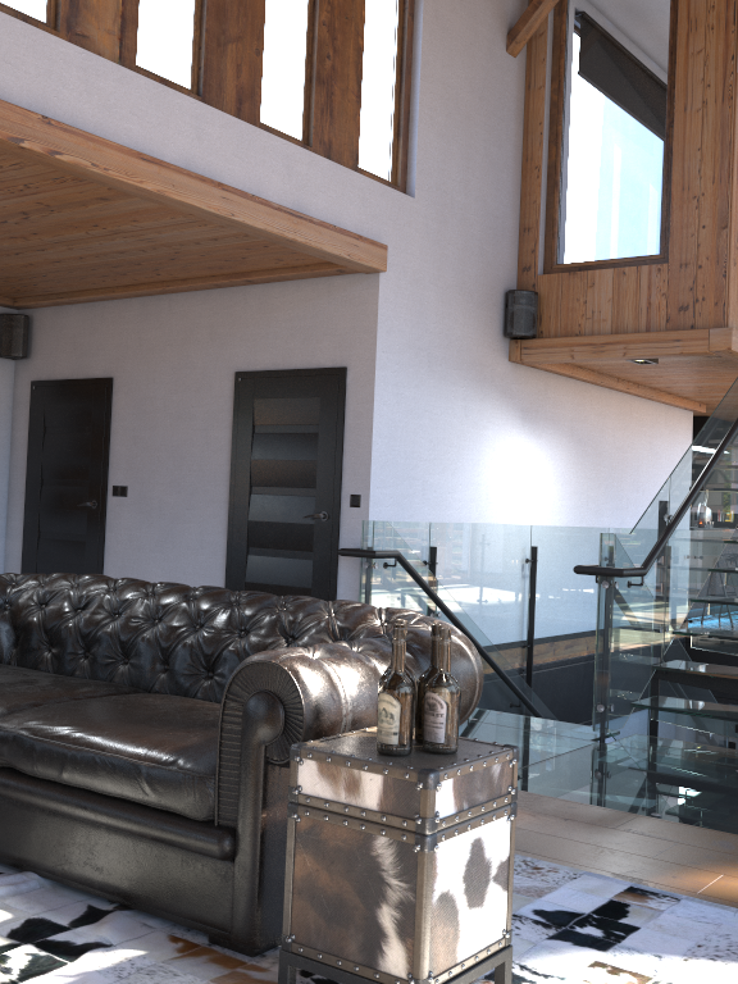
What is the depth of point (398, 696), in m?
2.57
